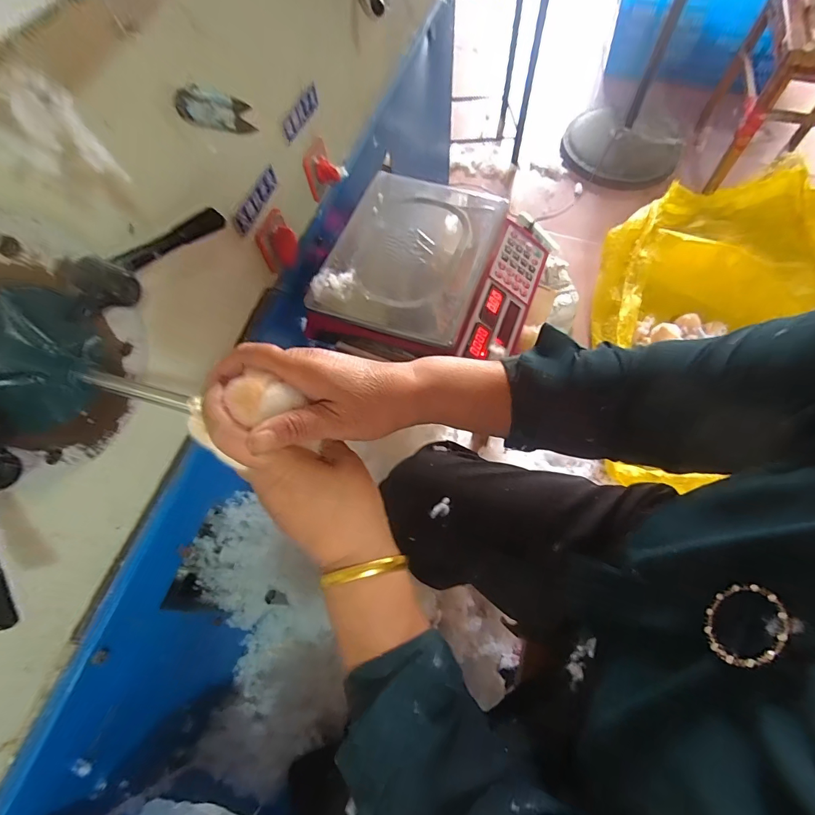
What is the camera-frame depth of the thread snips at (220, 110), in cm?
41.3
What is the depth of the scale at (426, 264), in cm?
64.1
